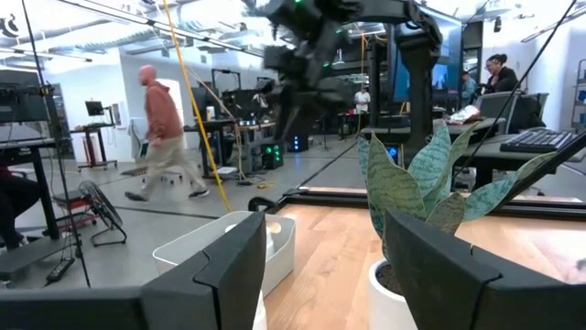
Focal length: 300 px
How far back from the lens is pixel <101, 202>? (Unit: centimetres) approx. 267.0 centimetres
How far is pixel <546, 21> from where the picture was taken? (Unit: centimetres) approx. 458.8 centimetres
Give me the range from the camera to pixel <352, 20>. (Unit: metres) approx. 0.486 metres
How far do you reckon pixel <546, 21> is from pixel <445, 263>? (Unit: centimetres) approx. 639.2 centimetres
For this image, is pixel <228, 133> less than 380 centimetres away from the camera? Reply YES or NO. NO
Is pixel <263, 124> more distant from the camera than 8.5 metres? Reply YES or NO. NO
